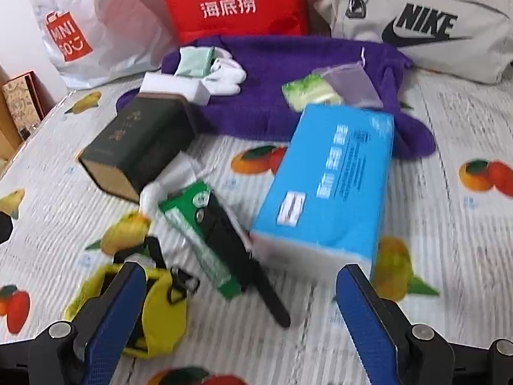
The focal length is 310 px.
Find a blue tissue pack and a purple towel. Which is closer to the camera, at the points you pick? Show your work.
Blue tissue pack: at (318, 222), depth ≈ 20.6 cm
Purple towel: at (259, 113), depth ≈ 33.5 cm
Depths: 20.6 < 33.5
Closer: blue tissue pack
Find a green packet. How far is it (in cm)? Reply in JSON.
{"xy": [179, 210], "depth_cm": 30.6}
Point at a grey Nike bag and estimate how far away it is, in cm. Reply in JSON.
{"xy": [462, 24], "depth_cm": 32.4}
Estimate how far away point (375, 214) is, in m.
0.201
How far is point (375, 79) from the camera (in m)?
0.382
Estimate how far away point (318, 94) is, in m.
0.340
